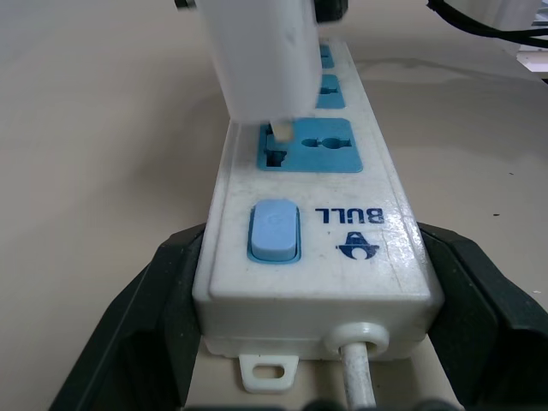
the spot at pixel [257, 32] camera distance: 6.5 centimetres
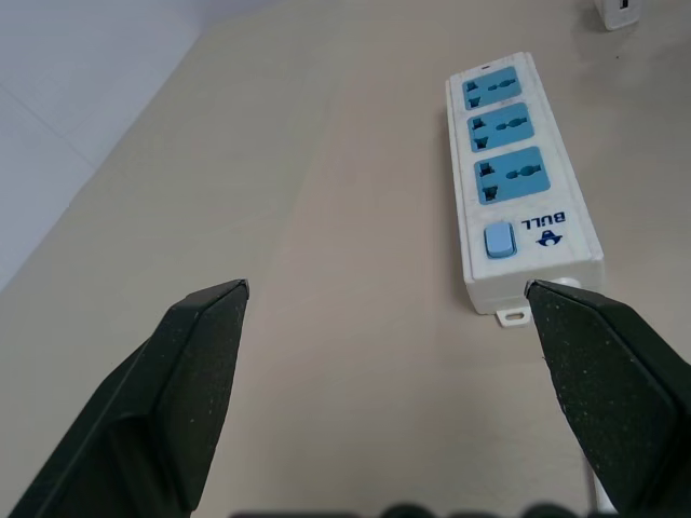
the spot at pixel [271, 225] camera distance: 32.7 centimetres
